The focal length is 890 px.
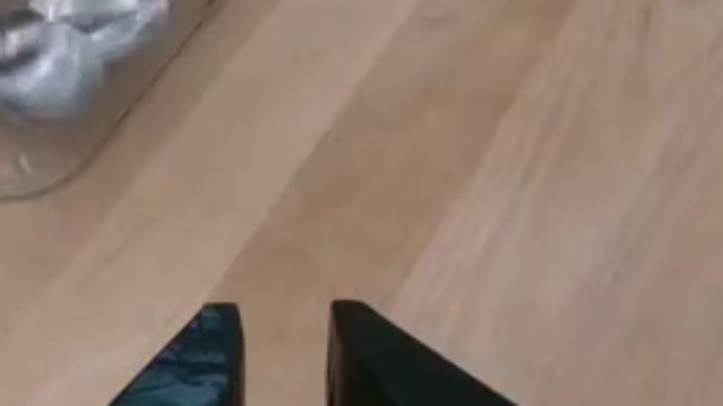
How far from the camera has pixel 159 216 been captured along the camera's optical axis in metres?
0.275

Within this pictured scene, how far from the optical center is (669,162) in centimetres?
28.4

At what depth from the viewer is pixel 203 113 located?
11.80 inches

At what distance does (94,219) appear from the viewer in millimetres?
275

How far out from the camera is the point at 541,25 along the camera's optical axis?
1.042 ft

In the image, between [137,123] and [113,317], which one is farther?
[137,123]

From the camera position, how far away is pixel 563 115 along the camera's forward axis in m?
0.295

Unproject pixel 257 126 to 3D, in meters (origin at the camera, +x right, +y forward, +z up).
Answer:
(-0.036, 0.295, 0.026)

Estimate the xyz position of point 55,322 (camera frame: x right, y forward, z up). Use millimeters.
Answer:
(-92, 254, -36)

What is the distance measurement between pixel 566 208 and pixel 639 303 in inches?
1.38

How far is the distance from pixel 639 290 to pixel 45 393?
0.549 feet

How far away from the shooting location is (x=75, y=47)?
0.299 metres

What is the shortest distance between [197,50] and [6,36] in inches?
2.71

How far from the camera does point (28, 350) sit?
0.248m

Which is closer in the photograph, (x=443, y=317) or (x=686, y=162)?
(x=443, y=317)

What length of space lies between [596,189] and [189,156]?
12.5 cm

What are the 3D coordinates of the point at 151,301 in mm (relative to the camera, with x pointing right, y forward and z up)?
(-63, 258, -29)

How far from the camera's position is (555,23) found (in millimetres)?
318

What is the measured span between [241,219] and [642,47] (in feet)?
0.472

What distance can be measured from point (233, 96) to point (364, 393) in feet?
0.750

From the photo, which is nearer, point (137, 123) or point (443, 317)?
point (443, 317)
